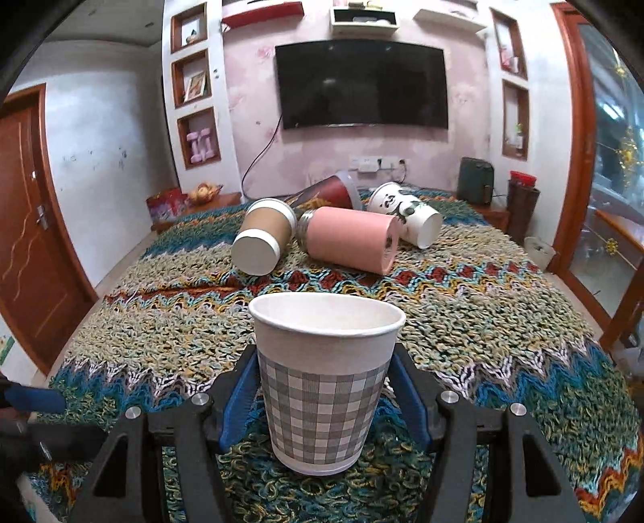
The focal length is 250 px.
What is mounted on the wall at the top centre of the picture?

A flat-screen television

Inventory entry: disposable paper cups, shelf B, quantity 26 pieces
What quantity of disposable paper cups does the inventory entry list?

The entry lists 26 pieces.

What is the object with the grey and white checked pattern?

Cup

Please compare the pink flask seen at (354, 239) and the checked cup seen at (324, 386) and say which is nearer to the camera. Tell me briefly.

Going with the checked cup.

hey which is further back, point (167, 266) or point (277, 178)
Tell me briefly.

The more distant is point (277, 178).

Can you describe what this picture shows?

A gripper is positioned around a paper cup on a colourful patterned cover, with several other cups lying behind it and a wall-mounted screen in the background.

